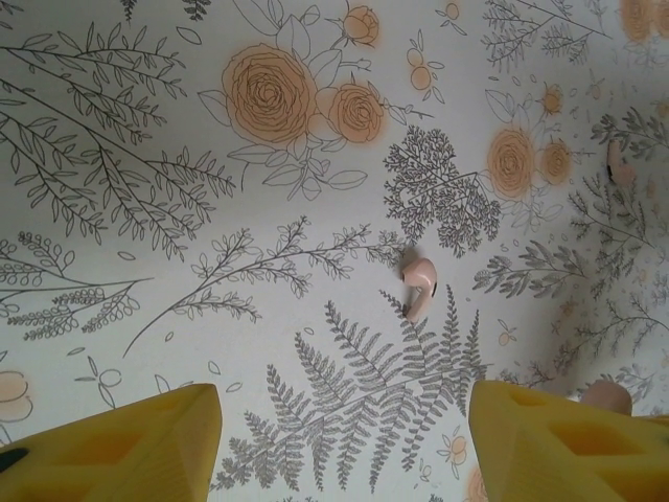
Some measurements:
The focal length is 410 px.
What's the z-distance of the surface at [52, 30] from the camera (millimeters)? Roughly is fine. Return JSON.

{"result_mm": 131}

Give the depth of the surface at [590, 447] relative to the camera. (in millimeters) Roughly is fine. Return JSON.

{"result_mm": 71}

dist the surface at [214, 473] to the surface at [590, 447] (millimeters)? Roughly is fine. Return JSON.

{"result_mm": 146}

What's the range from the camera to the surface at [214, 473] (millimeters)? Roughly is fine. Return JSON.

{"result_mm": 166}

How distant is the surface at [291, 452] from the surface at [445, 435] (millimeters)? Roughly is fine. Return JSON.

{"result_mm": 94}

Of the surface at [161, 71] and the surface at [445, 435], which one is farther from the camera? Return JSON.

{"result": "surface at [445, 435]"}

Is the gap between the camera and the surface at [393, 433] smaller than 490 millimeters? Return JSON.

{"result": true}

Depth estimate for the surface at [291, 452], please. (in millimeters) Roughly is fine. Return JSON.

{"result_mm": 182}

